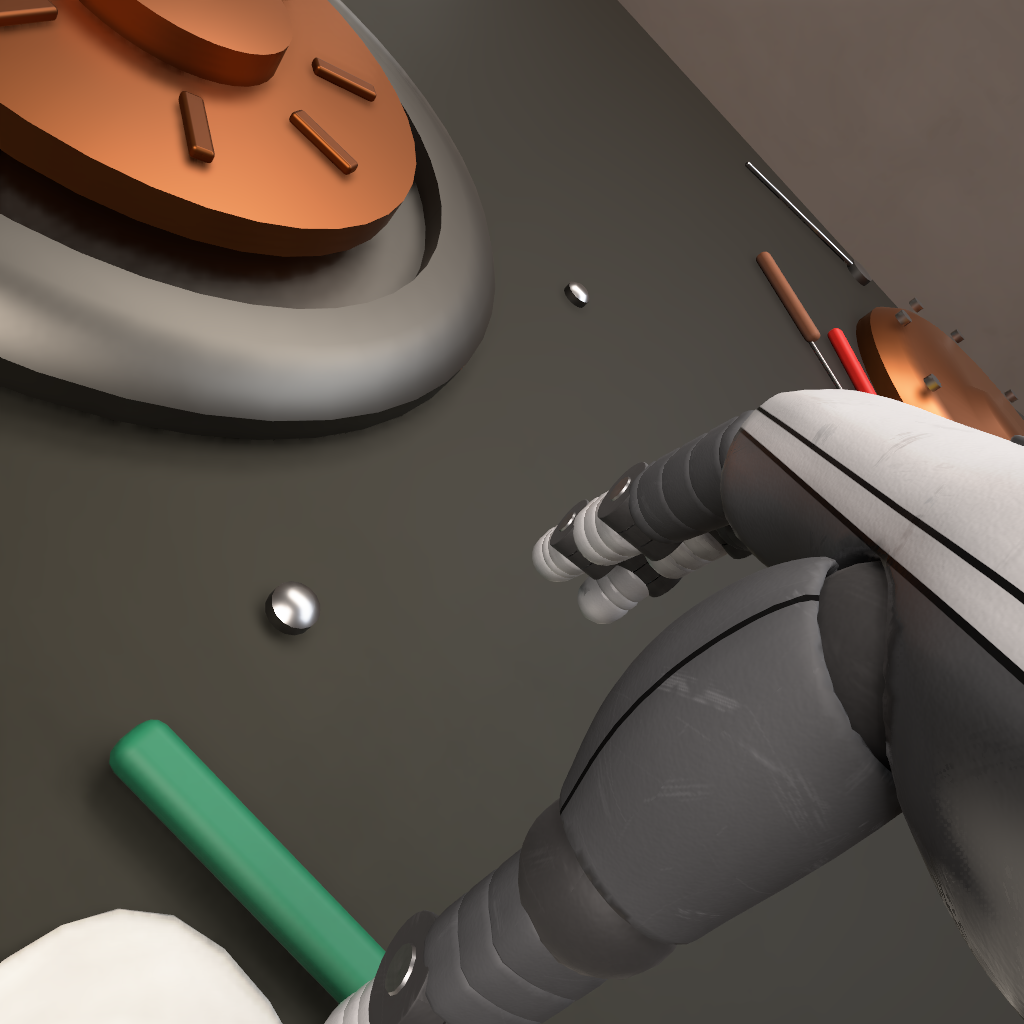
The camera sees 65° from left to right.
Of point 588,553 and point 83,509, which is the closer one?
point 588,553

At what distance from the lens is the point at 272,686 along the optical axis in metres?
0.290

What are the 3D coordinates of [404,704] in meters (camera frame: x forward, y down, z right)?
(0.321, 0.077, -0.043)

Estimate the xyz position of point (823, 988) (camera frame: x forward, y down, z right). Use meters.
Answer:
(0.387, 0.229, 0.150)

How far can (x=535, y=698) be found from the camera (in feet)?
1.206

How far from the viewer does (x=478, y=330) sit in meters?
0.457

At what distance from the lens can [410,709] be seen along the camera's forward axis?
322mm

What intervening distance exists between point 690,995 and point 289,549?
248mm

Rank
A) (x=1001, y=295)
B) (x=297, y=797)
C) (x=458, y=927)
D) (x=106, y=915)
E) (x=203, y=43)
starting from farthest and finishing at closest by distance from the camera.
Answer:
(x=1001, y=295) → (x=203, y=43) → (x=297, y=797) → (x=106, y=915) → (x=458, y=927)

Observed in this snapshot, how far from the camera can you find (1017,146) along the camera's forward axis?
5.528 feet

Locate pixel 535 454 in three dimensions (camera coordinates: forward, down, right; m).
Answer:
(0.468, -0.033, 0.014)

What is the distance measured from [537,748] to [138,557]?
18.1 centimetres

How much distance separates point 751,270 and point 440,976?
0.936m

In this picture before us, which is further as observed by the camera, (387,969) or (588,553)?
(588,553)

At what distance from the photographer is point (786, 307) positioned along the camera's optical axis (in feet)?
3.054

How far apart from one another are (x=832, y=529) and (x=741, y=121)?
1997 mm

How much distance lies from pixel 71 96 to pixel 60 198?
0.040 m

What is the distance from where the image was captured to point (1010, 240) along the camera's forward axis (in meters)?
1.785

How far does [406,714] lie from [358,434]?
0.138 m

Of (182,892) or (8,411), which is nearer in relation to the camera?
(182,892)

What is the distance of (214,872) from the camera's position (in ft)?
0.787

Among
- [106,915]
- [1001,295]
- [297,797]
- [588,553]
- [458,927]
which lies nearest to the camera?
[458,927]

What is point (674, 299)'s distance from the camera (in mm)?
732
